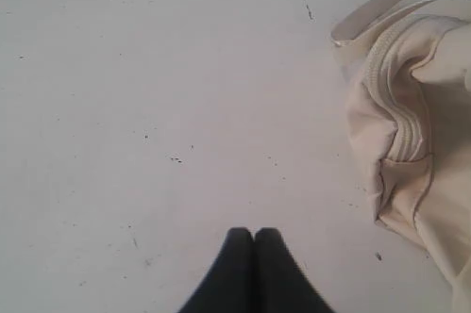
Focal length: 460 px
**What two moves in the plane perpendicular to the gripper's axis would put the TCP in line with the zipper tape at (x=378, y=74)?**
In the gripper's own frame, pointing the fingers straight at the zipper tape at (x=378, y=74) calls for a shift of 2.5 in right and 0.8 in up.

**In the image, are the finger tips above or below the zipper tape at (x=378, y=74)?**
In the image, the finger tips are below the zipper tape at (x=378, y=74).

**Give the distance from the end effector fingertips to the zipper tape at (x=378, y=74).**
The fingertips are 5.5 in from the zipper tape at (x=378, y=74).

